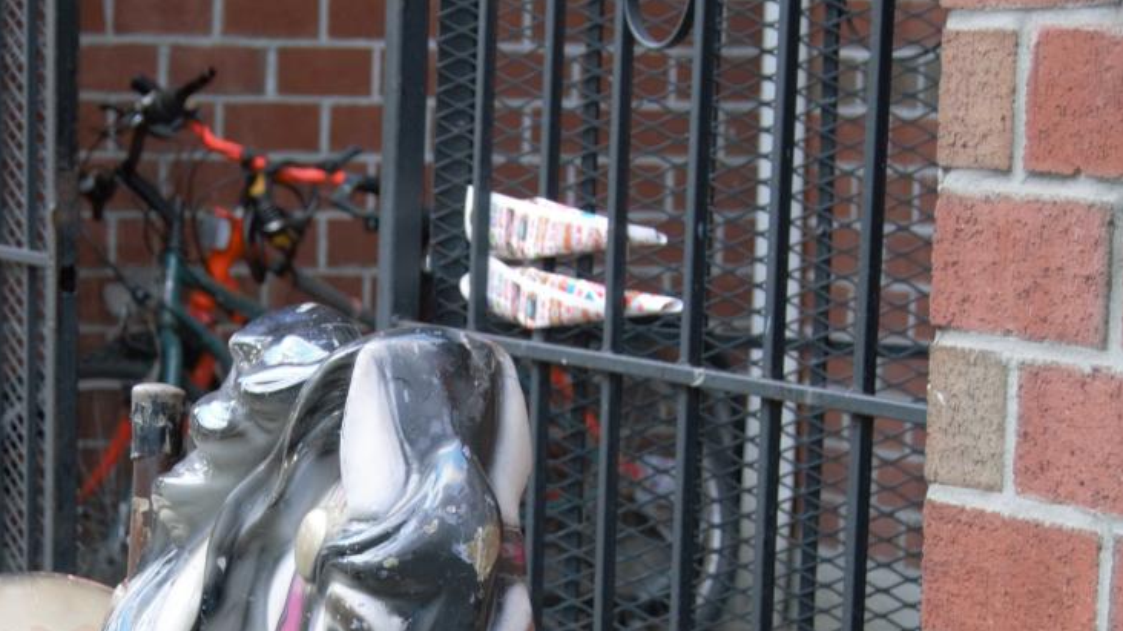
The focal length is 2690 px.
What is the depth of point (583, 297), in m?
3.418
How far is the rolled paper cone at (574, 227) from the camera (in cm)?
343.6
